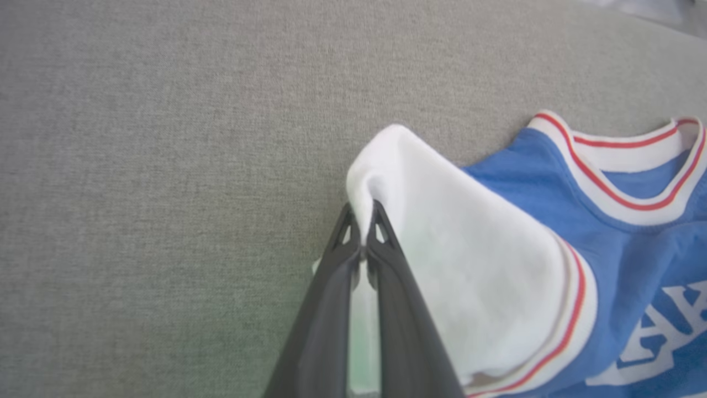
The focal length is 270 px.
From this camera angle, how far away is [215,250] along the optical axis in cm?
12.2

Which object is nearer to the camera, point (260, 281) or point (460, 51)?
point (260, 281)

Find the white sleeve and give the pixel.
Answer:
[458, 277]

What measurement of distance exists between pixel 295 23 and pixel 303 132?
7.6 centimetres

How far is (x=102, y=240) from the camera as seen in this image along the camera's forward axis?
0.12 meters

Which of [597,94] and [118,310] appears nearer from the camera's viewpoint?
[118,310]

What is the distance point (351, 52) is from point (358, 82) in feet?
0.07

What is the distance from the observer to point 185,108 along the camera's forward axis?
13.6 centimetres

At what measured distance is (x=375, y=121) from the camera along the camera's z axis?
0.15m

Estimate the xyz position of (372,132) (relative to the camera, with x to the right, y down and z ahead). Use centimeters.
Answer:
(1.1, -3.1, 15.2)

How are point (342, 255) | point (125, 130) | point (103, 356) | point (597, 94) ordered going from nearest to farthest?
1. point (342, 255)
2. point (103, 356)
3. point (125, 130)
4. point (597, 94)

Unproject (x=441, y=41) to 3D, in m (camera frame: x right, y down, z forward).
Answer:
(0.061, -0.101, 0.185)

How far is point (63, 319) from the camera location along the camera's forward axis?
105 mm

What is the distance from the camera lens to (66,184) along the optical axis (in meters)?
0.12

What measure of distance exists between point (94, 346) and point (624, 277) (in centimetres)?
26.3

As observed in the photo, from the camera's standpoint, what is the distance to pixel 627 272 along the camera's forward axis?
145 mm

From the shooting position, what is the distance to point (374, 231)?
0.274ft

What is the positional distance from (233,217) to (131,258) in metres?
0.05
